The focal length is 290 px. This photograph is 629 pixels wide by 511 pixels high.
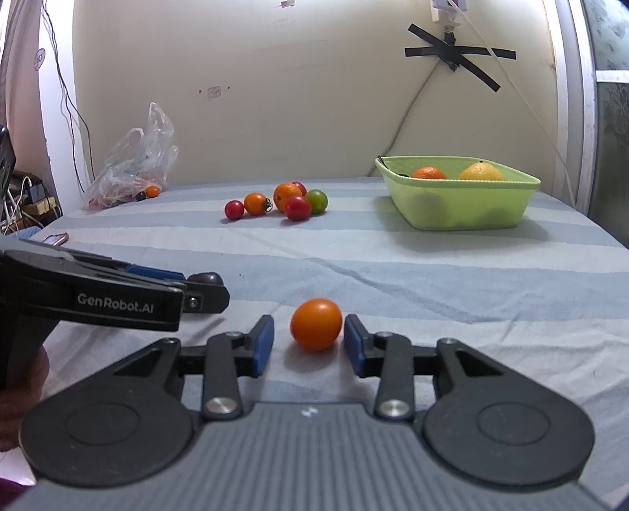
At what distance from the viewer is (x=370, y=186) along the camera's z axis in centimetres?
46.4

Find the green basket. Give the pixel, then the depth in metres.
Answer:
(464,208), 0.244 metres

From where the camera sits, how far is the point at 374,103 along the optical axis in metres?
0.491

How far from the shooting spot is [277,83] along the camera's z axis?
1.696 ft

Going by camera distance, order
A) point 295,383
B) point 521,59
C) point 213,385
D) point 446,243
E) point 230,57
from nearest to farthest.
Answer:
1. point 213,385
2. point 295,383
3. point 446,243
4. point 521,59
5. point 230,57

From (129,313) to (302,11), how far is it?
0.600 metres

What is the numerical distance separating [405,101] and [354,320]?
1.624 feet

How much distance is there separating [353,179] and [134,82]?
62.7 centimetres

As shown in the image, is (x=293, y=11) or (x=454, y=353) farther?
(x=293, y=11)

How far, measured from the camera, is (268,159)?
1.962ft

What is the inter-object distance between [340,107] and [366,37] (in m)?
0.153

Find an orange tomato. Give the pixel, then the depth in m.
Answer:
(315,323), 0.136 m

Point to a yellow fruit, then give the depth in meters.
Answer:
[482,172], 0.250 meters

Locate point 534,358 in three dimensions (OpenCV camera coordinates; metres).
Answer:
(0.124, 0.056, 0.120)

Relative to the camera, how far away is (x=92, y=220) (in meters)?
0.484

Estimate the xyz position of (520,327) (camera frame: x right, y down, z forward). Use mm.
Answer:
(128, 43, 141)

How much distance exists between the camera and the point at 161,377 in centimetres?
6.4

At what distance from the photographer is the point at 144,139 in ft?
1.886

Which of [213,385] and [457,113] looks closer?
[213,385]

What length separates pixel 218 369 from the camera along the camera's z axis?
7.4 centimetres
